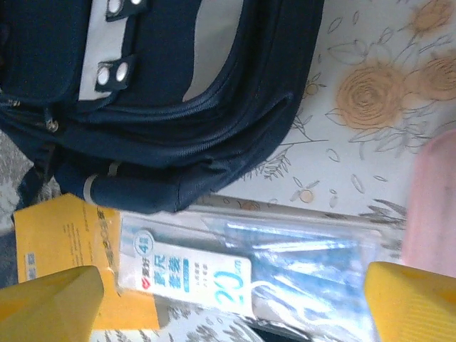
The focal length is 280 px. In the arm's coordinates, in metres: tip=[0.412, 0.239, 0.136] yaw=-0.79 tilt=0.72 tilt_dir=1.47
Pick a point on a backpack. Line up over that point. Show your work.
Backpack: pixel (178, 85)
Going straight down, the gripper lands at: (311, 234)
Error right in the image ~ -0.061 m
Error up in the image ~ 0.096 m
Image right, in the arm's axes = (cos(yaw), sin(yaw)) = (cos(-0.79), sin(-0.79)) = (0.704, -0.710)
Image up, in the arm's axes = (-sin(yaw), cos(yaw)) = (0.710, 0.704)
Move = error right * image right + error up * image up = -0.061 * (0.704, -0.710) + 0.096 * (0.710, 0.704) = (0.025, 0.111) m
New position = tip + move = (0.412, 0.239) + (0.025, 0.111) = (0.437, 0.350) m
Distance to move = sqrt(0.025**2 + 0.111**2) = 0.114 m
Lined up before the move (within 0.02 m)? 0.114 >= 0.02, so no
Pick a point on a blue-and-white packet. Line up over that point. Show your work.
Blue-and-white packet: pixel (242, 267)
Going straight down, the gripper lands at: (311, 234)
Error right in the image ~ -0.048 m
Error up in the image ~ -0.024 m
Image right, in the arm's axes = (cos(yaw), sin(yaw)) = (cos(-0.79), sin(-0.79)) = (0.704, -0.710)
Image up, in the arm's axes = (-sin(yaw), cos(yaw)) = (0.710, 0.704)
Move = error right * image right + error up * image up = -0.048 * (0.704, -0.710) + (-0.024) * (0.710, 0.704) = (-0.051, 0.017) m
New position = tip + move = (0.412, 0.239) + (-0.051, 0.017) = (0.361, 0.256) m
Distance to move = sqrt((-0.051)**2 + 0.017**2) = 0.054 m
Lined up before the move (within 0.02 m)? 0.054 >= 0.02, so no
